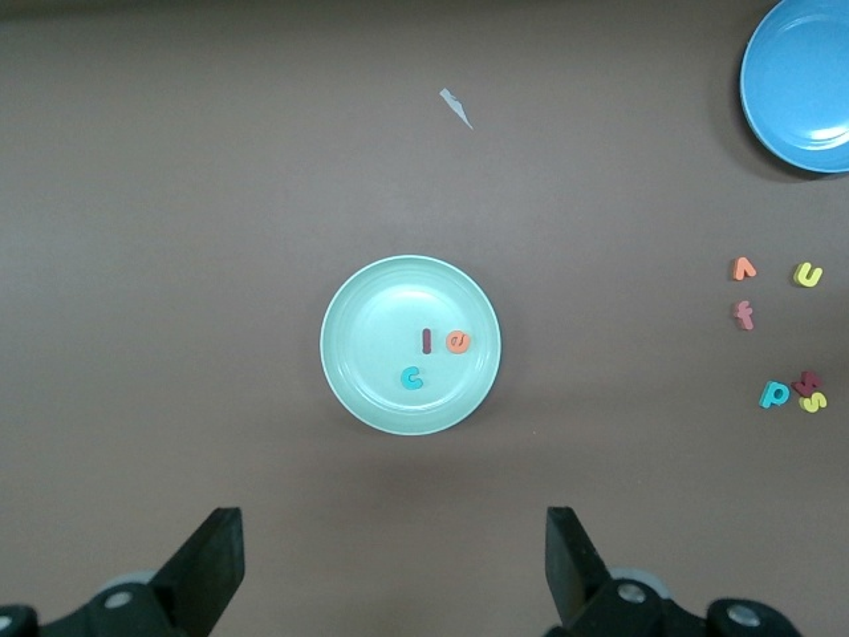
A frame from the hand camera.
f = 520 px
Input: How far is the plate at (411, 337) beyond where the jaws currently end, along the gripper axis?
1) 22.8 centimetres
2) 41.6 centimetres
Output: 2
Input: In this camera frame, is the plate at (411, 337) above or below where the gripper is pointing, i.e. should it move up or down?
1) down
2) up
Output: 2
